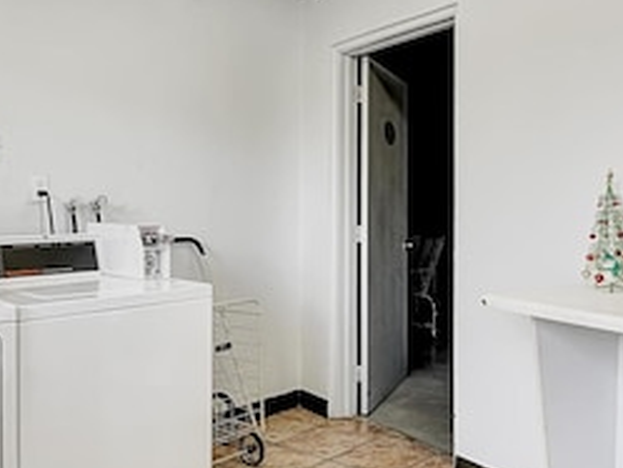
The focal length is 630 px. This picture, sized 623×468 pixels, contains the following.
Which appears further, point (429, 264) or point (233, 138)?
point (429, 264)

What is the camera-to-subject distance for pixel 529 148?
2568 millimetres

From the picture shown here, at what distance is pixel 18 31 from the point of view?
2885mm

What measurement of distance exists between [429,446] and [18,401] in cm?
212

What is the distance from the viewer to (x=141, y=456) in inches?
91.6

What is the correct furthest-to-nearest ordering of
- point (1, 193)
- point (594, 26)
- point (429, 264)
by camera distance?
point (429, 264)
point (1, 193)
point (594, 26)

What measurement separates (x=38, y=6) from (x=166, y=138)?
832mm

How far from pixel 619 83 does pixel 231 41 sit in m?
2.19

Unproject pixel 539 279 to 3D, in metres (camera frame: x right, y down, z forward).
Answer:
(0.97, 0.19, 2.54)

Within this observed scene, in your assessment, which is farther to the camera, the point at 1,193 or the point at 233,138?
the point at 233,138

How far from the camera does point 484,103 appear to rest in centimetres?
276

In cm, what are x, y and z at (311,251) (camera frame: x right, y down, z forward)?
(3, 10, 393)

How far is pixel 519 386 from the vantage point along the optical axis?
8.76 ft

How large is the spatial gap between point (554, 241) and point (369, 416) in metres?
1.90

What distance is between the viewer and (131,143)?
3.26 meters

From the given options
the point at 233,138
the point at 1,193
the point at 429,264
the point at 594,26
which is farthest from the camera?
the point at 429,264

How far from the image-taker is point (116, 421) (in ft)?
7.43

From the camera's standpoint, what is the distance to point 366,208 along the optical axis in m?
3.83

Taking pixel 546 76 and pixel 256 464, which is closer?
pixel 546 76

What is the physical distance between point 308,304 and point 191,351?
5.19 ft

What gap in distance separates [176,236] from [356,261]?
1.08 m

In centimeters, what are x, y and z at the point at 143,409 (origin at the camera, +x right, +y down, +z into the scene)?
(-58, 62, 233)

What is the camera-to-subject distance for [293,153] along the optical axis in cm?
396
